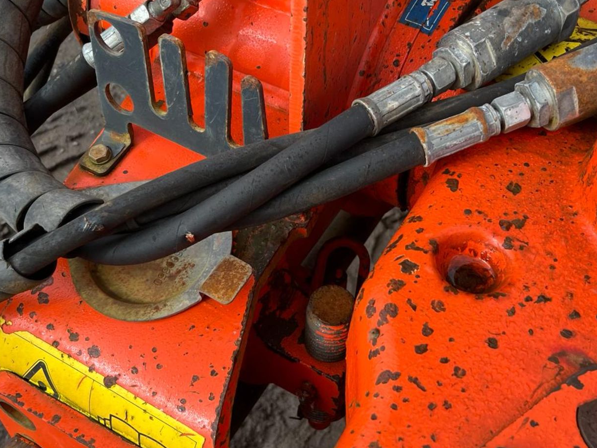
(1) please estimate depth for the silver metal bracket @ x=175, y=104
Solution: Approx. 690 millimeters
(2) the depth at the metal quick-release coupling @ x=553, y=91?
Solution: Approx. 642 millimeters
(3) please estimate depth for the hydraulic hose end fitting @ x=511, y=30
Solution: Approx. 670 millimeters
